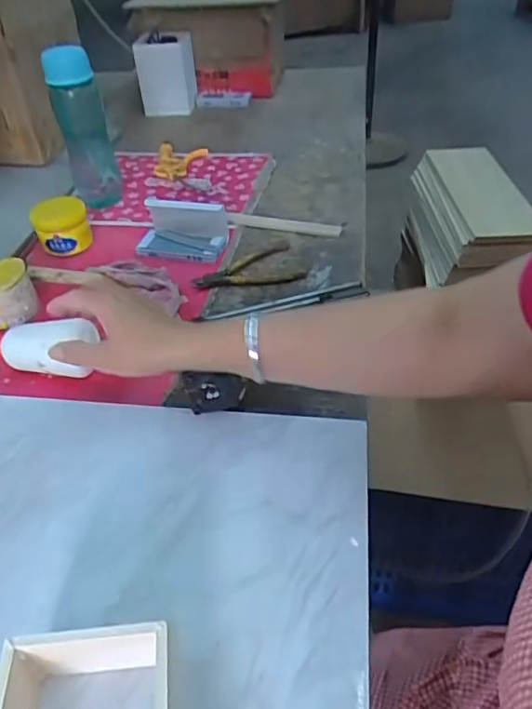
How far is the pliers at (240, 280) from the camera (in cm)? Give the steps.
Edge pixels: (193, 283), (306, 272)
Physical size across the line of sight ≈ 15.8 cm
Size in pixels = √((306 - 193)² + (283 - 272)²) = 114 px
Focal length ≈ 540 px
Depth = focal length · physical size / size in pixels = 540 · 15.8 / 114 = 74.8 cm
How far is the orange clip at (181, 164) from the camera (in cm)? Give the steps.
Edge pixels: (158, 153), (209, 153)
Physical size across the line of sight ≈ 9.8 cm
Size in pixels = 209 - 158 = 51 px
Depth = focal length · physical size / size in pixels = 540 · 9.8 / 51 = 103.8 cm
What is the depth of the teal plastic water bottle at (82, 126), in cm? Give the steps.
Edge pixels: (60, 44), (106, 207)
Physical size across the line of sight ≈ 28.9 cm
Size in pixels = √((106 - 60)² + (207 - 44)²) = 169 px
Depth = focal length · physical size / size in pixels = 540 · 28.9 / 169 = 92.3 cm
